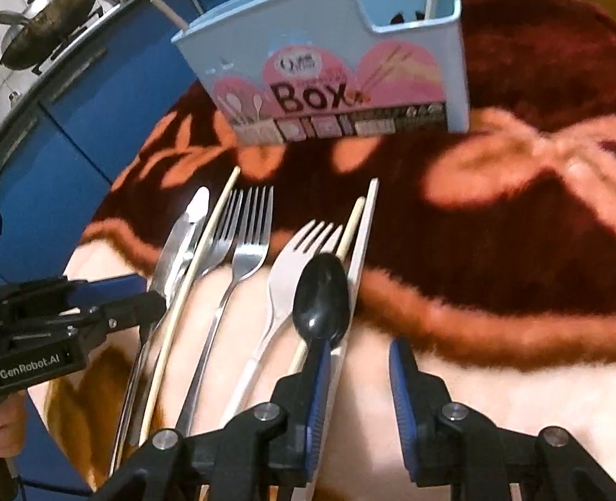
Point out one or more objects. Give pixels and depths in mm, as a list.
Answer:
- white fork (285, 283): 164 mm
- black spoon (324, 299): 134 mm

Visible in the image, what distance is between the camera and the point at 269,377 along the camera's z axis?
14.7cm

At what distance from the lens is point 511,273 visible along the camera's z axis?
0.411 feet

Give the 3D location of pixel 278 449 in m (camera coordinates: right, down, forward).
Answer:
(-0.008, 0.047, 0.071)

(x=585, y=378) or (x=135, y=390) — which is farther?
(x=135, y=390)

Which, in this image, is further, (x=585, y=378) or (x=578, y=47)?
(x=578, y=47)

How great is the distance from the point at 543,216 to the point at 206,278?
189 mm

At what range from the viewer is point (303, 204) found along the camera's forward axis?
19.8cm

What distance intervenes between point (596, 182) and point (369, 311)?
0.14m

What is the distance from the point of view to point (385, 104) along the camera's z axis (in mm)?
192

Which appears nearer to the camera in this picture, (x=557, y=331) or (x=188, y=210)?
(x=557, y=331)

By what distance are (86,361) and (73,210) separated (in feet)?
2.25

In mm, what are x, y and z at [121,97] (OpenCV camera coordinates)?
(-404, -320, 588)

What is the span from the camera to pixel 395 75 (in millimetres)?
173

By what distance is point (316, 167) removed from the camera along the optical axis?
0.21m

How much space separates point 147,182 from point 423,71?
10.70 inches

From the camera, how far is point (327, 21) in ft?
0.51

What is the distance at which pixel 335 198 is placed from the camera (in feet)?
0.62
